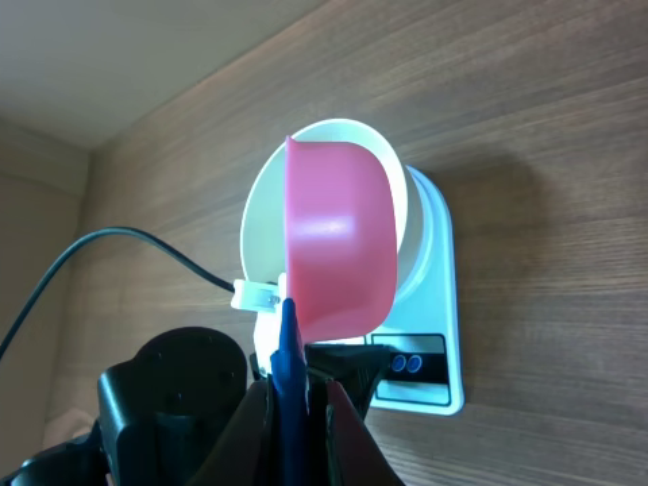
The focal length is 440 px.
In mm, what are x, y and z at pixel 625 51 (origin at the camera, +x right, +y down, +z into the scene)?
(218, -139, 327)

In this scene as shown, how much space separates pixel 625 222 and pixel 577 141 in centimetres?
7.0

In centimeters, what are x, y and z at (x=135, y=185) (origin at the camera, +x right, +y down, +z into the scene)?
(-35.0, -10.6, 79.2)

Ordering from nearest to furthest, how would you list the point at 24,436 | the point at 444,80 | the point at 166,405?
the point at 166,405 < the point at 444,80 < the point at 24,436

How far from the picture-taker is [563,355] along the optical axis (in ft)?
1.023

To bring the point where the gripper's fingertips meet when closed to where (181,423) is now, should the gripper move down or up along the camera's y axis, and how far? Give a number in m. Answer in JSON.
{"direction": "down", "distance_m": 0.046}

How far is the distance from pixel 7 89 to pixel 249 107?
0.491 metres

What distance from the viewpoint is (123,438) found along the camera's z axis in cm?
18.6

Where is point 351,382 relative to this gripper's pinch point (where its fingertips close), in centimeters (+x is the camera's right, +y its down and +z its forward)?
(2.4, 6.2, 21.0)

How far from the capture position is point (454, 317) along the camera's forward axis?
0.347 m

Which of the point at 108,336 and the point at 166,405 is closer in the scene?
the point at 166,405

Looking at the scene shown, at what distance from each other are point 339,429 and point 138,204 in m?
0.781

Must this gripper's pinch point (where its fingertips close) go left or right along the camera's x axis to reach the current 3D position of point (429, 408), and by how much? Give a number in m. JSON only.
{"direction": "right", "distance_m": 0.088}

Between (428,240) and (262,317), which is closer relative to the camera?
(262,317)

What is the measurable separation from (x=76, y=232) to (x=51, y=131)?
0.220 m

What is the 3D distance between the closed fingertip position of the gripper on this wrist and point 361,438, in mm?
29

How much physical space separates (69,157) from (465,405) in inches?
37.26

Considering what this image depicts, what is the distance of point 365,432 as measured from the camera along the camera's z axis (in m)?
0.070

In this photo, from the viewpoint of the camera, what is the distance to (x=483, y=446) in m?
0.332

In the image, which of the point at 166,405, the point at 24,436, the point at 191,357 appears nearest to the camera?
the point at 166,405

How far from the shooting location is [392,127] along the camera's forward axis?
0.446 meters

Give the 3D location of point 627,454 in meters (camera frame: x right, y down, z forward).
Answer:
(0.187, 0.131, 0.280)

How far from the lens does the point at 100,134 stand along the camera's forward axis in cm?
89.8

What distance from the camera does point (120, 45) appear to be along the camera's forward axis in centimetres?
63.6

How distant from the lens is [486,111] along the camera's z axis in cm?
38.5

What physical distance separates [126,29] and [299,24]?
24.9cm

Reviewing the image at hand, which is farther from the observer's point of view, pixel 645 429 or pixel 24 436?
pixel 24 436
